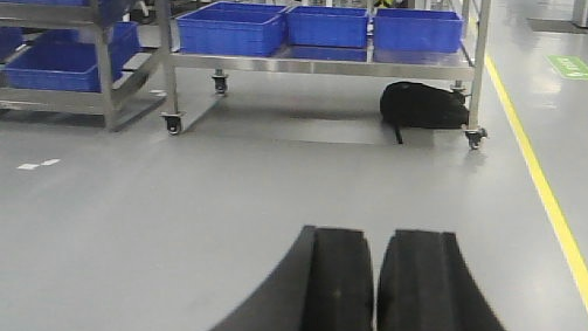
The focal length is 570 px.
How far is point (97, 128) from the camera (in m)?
2.81
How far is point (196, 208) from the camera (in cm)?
205.2
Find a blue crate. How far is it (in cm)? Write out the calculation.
Position in the image: (401, 29)
Edge pixels: (374, 28), (461, 32)
Size in the image = √((461 - 374)² + (32 - 28)²) = 87 px
Physical size ≈ 43.7 cm
Depth = focal length · physical size / size in the image = 570 · 43.7 / 87 = 286.3 cm
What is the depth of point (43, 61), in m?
3.02
